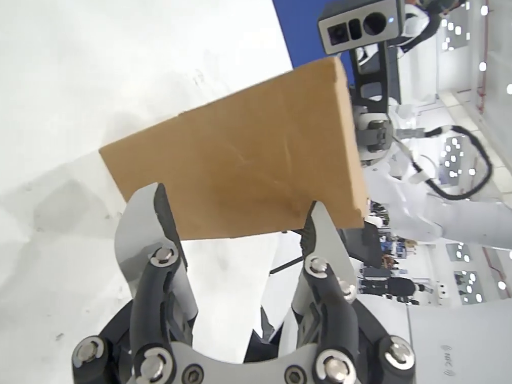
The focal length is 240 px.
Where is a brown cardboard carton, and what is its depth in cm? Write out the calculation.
Position in the image: (243, 163)
Endpoints: (217, 101), (269, 232)
Apparent span = √((269 − 217)² + (232 − 101)²) = 141 px
True span ≈ 8.0 cm
Distance = focal length × true span / apparent span = 240 × 8.0 / 141 = 13.6 cm
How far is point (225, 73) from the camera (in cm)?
32.7
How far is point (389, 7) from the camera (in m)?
0.172
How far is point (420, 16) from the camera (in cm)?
172.0
